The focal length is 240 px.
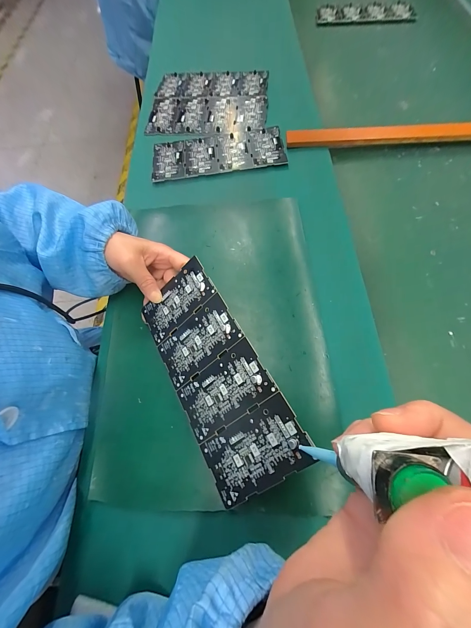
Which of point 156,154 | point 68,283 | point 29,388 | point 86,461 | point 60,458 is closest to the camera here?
point 29,388

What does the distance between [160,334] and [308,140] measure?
1.313 feet

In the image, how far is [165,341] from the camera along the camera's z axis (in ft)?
0.900

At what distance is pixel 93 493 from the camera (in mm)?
245

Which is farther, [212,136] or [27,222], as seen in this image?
[212,136]

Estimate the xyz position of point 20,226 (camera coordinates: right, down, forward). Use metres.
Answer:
(-0.255, -0.104, 0.288)

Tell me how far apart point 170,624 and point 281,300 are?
0.272 meters

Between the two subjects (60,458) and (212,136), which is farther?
(212,136)

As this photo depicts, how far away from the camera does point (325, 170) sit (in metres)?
0.383

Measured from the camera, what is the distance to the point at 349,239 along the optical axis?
1.157 ft

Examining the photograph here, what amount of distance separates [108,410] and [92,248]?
182mm

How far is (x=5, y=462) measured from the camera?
7.07 inches

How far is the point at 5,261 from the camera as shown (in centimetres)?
24.3

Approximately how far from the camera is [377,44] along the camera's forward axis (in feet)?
2.051

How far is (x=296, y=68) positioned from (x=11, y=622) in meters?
0.814

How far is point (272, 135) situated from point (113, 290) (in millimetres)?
376

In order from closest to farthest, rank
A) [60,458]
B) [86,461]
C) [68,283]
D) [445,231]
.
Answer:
[60,458] < [86,461] < [68,283] < [445,231]

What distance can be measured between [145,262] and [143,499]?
24.9 centimetres

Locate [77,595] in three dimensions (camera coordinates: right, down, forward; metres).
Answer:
(-0.142, 0.252, 0.218)

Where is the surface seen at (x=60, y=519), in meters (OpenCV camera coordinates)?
(-0.154, 0.181, 0.214)

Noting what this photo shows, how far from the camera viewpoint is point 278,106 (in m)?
0.634

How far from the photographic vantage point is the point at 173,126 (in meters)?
0.468

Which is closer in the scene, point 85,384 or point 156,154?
point 85,384
